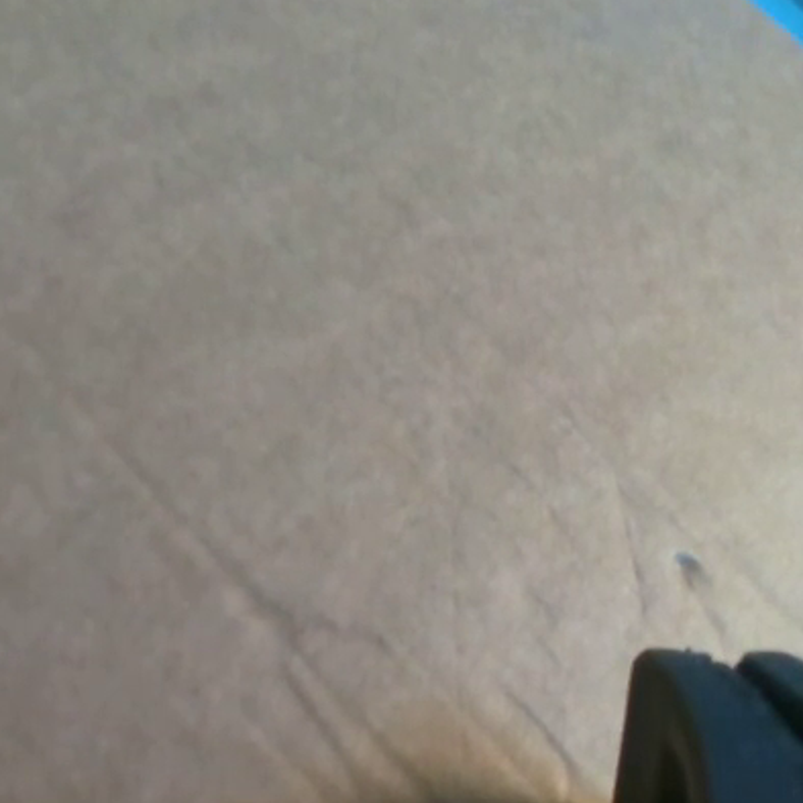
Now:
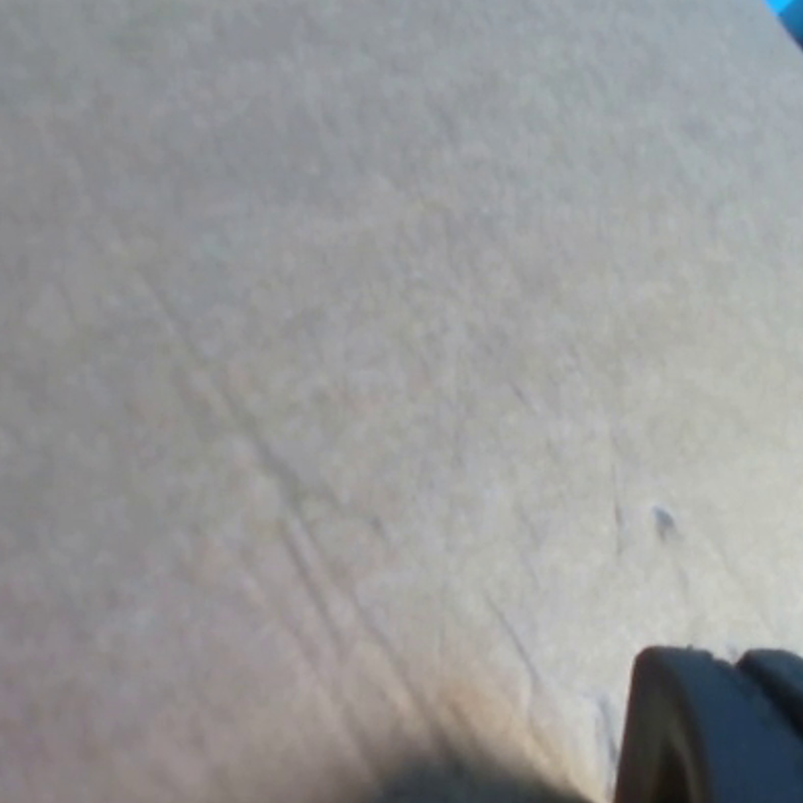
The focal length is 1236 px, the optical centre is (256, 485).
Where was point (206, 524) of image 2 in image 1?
[205, 684]
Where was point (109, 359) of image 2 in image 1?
[87, 540]
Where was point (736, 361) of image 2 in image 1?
[747, 377]
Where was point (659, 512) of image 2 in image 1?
[682, 558]
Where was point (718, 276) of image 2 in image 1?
[715, 292]
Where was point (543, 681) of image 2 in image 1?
[578, 767]
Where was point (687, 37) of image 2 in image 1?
[651, 49]
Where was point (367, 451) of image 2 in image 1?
[362, 568]
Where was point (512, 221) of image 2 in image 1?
[485, 292]
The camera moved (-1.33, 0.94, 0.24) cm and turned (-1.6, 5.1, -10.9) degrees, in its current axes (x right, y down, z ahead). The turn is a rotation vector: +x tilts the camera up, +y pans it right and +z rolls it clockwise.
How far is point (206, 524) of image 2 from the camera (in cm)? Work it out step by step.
Match in image 1: (205, 684)
Lens distortion: small
Without the rotation = (205, 684) rotated by (1.6, -5.1, 10.9) degrees = (61, 627)
Disparity in x = 61 - 206 = -145 px
Pixels from centre = 61 - 256 = -195 px
Depth = (focal length * move right - pixels from centre * move ahead) / disparity = (1236 * (-1.33) - (-195) * 0.24) / (-145) = (-1643.88 - (-46.8)) / (-145) = -1597.08 / (-145) = 11.0 cm
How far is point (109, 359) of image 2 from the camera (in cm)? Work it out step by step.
Match in image 1: (87, 540)
Lens distortion: small
Without the rotation = (87, 540) rotated by (1.6, -5.1, 10.9) degrees = (-30, 462)
Disparity in x = -30 - 109 = -139 px
Pixels from centre = -30 - 256 = -286 px
Depth = (focal length * move right - pixels from centre * move ahead) / disparity = (1236 * (-1.33) - (-286) * 0.24) / (-139) = (-1643.88 - (-68.64)) / (-139) = -1575.24 / (-139) = 11.3 cm
